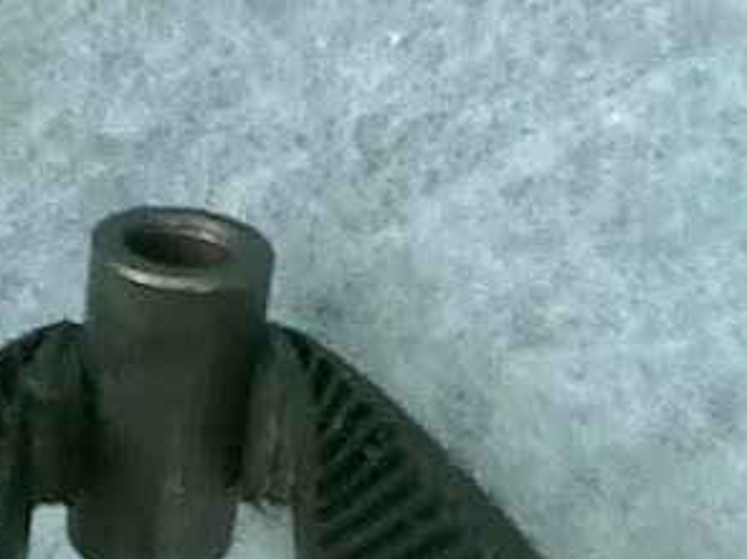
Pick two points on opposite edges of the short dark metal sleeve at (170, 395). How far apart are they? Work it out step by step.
Real span ≈ 1.5 cm
Edge pixels: (93, 390), (247, 401)
Apparent span = √((247 - 93)² + (401 - 390)²) = 154 px
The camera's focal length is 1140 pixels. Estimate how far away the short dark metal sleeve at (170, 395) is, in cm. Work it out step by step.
Depth = focal length · real span / apparent span = 1140 · 1.5 / 154 = 11.1 cm
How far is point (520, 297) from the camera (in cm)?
13.5
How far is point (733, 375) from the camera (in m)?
0.13
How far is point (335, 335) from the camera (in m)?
0.14
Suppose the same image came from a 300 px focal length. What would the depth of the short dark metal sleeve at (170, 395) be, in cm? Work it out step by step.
Depth = focal length · real span / apparent span = 300 · 1.5 / 154 = 2.9 cm
